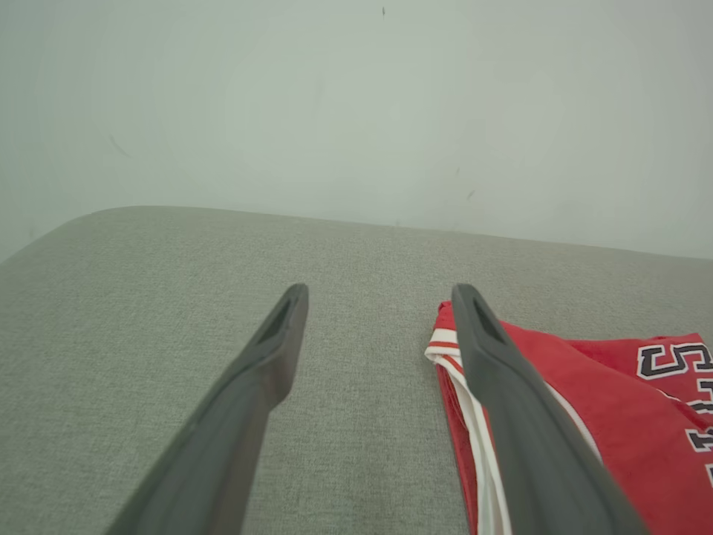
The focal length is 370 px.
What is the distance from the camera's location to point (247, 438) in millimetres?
70

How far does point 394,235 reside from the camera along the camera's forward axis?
41.8cm

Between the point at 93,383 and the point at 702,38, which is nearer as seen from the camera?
the point at 93,383

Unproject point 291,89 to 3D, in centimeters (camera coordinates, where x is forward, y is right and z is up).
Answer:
(52.3, -9.6, 26.0)

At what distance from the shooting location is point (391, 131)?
551mm

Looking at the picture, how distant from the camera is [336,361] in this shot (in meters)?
0.247

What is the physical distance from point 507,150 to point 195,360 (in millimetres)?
533

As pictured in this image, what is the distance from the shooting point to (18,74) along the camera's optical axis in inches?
20.36

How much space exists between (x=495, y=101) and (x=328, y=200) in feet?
0.995

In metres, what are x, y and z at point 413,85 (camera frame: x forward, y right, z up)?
(0.517, 0.082, 0.267)

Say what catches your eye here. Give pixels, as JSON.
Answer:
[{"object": "collar", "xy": [450, 349]}]

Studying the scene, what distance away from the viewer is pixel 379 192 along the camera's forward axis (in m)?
0.602

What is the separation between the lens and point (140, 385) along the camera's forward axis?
22.4 centimetres

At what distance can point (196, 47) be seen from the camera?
0.499 metres

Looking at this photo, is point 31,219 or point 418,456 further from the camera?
point 31,219

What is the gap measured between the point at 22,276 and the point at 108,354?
0.519 feet

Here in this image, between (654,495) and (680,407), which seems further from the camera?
(680,407)

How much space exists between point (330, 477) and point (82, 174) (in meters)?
0.648
